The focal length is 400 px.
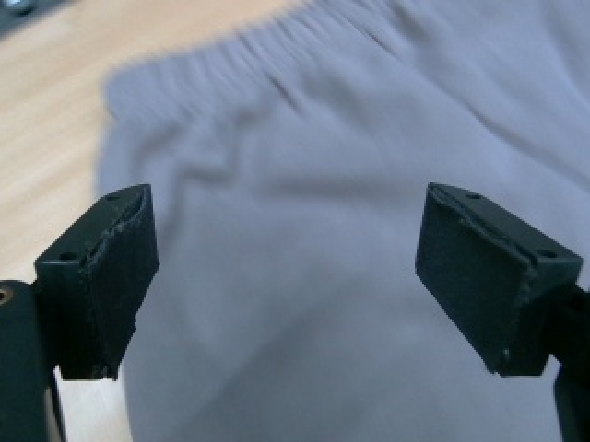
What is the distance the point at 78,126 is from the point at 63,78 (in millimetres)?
35

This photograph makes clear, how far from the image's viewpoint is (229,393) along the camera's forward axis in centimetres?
13.7

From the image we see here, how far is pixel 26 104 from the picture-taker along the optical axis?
191mm

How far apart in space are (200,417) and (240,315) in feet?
0.121

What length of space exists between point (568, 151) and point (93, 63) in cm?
23.3

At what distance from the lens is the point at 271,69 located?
0.203 m

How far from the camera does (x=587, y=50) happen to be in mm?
208

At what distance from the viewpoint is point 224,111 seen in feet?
0.628

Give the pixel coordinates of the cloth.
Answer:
(314,118)

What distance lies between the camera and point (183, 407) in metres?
0.135

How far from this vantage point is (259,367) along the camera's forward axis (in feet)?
0.464

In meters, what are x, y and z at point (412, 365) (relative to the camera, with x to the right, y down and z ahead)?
(0.041, 0.051, 0.144)

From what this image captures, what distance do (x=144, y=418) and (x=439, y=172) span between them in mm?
152

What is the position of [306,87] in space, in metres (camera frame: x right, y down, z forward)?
(0.005, -0.066, 0.198)

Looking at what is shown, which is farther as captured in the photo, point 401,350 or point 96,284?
point 401,350

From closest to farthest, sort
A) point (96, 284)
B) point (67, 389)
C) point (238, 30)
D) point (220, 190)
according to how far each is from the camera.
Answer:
point (96, 284), point (67, 389), point (220, 190), point (238, 30)

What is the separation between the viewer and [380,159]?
0.180m

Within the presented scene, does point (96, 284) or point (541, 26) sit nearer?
point (96, 284)
